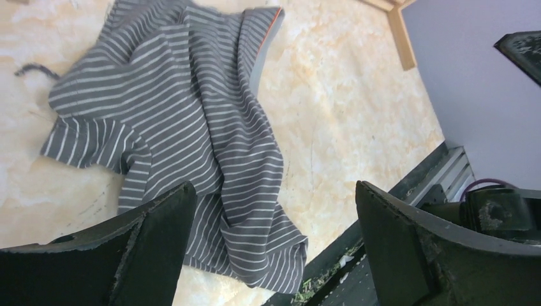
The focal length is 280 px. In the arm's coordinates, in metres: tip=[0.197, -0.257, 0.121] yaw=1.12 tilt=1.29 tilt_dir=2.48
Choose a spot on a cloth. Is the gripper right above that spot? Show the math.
Cloth: pixel (162, 120)
Where the gripper would land: (200, 211)
Offset right in the image: about -0.047 m
Offset up in the image: about 0.060 m
Image right, in the arm's axes = (cos(yaw), sin(yaw)) = (cos(1.12), sin(1.12)) = (0.436, 0.900)
Image up, in the arm's axes = (-sin(yaw), cos(yaw)) = (-0.900, 0.436)
Move = offset right * image right + offset up * image up = -0.047 * (0.436, 0.900) + 0.060 * (-0.900, 0.436) = (-0.074, -0.016) m
Goal = tip + move = (0.197, -0.257) + (-0.074, -0.016) = (0.123, -0.273) m
Distance to move = sqrt((-0.074)^2 + (-0.016)^2) = 0.076 m
Lined up (within 0.02 m)? 0.076 >= 0.02, so no
